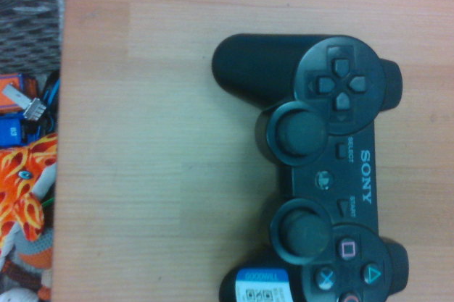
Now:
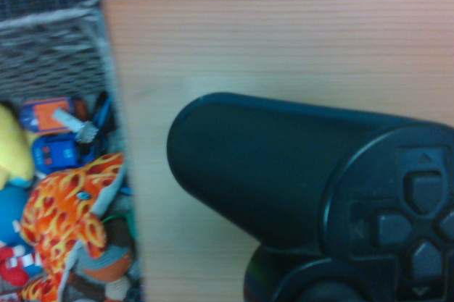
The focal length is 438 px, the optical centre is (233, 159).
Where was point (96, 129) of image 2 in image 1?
[44, 107]
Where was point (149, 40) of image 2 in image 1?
out of view
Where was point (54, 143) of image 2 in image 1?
[1, 121]
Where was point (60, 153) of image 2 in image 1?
[6, 131]
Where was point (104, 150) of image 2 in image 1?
[51, 131]
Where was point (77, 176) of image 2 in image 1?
[20, 154]
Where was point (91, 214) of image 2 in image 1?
[30, 194]
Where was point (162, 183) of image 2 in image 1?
[84, 104]
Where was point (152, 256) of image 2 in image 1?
[70, 179]
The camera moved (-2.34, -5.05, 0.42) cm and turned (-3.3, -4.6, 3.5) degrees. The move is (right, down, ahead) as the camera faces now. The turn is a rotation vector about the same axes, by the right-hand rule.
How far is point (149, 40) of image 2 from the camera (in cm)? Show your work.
Match in image 1: out of view, so can't triangulate
Depth ≈ 22.1 cm
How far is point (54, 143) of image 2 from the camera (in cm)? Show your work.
Match in image 1: (1, 121)
Lens distortion: small
With the camera's turn undone = (1, 121) rotated by (3.3, 4.6, -3.5) degrees = (41, 110)
Disparity in y = 110 − 143 = -33 px
Pixels from centre = 110 − 159 = -49 px
Depth = (focal length × move down − pixels from centre × move ahead) ÷ disparity = (438 × (-5.05) − (-49) × 0.42) ÷ (-33) = (-2211.9 − (-20.58)) ÷ (-33) = -2191.32 ÷ (-33) = 66.4 cm
